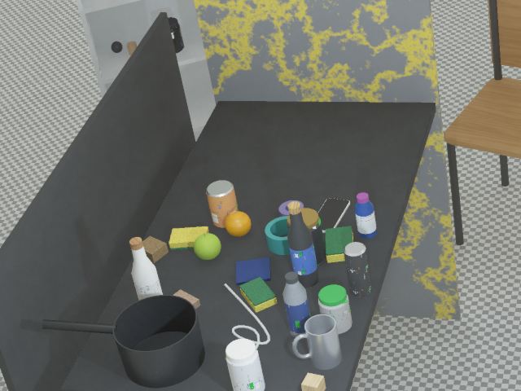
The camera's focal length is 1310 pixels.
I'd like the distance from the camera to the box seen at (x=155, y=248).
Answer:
Roughly 341 centimetres
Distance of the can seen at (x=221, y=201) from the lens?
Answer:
Roughly 343 centimetres
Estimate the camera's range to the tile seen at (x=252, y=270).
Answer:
Roughly 330 centimetres
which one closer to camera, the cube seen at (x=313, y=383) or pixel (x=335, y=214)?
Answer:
The cube seen at (x=313, y=383)
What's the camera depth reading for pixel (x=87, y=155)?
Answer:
Roughly 343 centimetres
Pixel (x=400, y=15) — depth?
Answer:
Roughly 369 centimetres
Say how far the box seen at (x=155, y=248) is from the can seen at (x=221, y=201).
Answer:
Roughly 21 centimetres
